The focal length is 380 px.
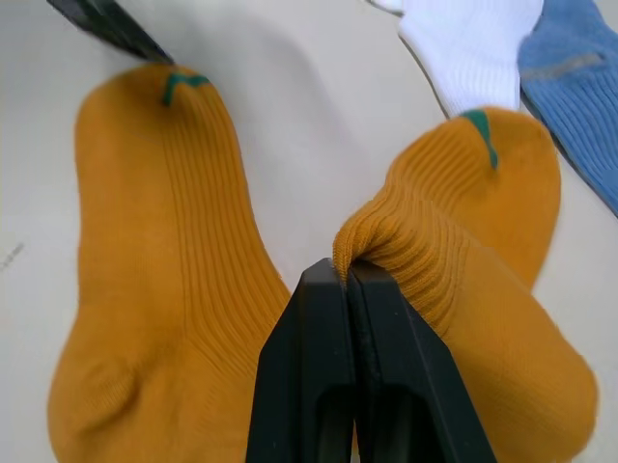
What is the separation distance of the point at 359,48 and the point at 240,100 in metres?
0.084

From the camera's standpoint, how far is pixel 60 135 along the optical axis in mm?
192

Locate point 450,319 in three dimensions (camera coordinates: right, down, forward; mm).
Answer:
(41, 26, 109)

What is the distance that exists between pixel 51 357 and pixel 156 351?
0.147 feet

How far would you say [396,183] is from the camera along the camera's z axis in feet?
0.454

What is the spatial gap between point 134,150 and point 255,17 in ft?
0.412

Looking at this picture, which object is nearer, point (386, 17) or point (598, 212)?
point (598, 212)

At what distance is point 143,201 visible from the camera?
16.7 centimetres

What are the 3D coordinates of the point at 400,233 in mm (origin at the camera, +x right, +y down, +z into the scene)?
(25, 1, 102)

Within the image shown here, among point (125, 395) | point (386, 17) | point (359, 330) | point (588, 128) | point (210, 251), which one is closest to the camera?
point (359, 330)

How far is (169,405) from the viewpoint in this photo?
12.7 cm

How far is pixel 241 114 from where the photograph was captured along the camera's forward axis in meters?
0.202

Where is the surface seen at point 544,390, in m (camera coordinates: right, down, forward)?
(0.070, 0.048, 0.111)

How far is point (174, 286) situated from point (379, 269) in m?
0.096

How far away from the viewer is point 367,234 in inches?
3.74

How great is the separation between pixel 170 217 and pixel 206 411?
8.0 centimetres

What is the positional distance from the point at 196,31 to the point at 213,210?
0.444 ft

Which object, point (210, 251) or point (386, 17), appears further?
point (386, 17)

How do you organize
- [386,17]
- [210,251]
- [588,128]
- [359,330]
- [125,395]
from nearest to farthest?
[359,330] → [125,395] → [210,251] → [588,128] → [386,17]

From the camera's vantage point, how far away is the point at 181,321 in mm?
142

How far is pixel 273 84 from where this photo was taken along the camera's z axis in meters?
0.213

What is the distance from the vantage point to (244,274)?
0.499 feet
